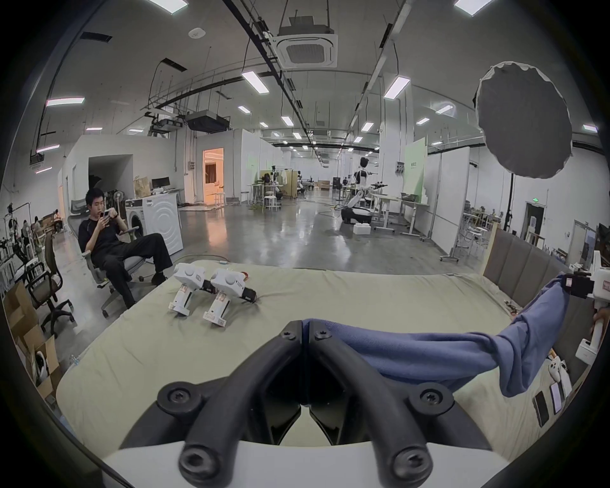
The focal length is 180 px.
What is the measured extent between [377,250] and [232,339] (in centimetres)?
249.2

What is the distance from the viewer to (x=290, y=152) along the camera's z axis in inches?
256.63

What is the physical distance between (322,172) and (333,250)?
4.968m

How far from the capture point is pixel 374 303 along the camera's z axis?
0.688m

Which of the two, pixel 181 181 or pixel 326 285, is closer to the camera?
pixel 326 285

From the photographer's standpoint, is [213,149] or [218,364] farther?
[213,149]

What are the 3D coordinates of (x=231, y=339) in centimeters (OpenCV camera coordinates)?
(-23.3, 30.0, 48.9)

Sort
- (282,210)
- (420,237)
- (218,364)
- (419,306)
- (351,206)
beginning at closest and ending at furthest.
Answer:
(218,364), (419,306), (420,237), (351,206), (282,210)

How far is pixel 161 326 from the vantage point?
477mm

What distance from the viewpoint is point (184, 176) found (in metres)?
5.415

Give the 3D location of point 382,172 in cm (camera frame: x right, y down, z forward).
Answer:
(235.0, -221.7, 491.7)

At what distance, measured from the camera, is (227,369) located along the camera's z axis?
1.257 feet

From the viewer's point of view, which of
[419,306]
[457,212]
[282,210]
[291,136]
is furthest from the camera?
[291,136]

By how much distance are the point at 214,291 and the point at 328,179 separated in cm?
665.6

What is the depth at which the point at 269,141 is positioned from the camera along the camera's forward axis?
6.527m

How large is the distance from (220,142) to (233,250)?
550.1cm

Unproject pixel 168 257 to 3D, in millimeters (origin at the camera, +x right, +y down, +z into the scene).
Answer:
(-1207, 110, 1298)

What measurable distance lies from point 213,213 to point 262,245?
125.49 inches

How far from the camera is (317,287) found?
80.6cm

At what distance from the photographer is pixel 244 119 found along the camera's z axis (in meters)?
5.773

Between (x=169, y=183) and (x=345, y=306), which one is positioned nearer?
(x=345, y=306)

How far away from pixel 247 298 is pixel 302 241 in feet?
7.279

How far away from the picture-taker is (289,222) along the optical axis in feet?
12.957
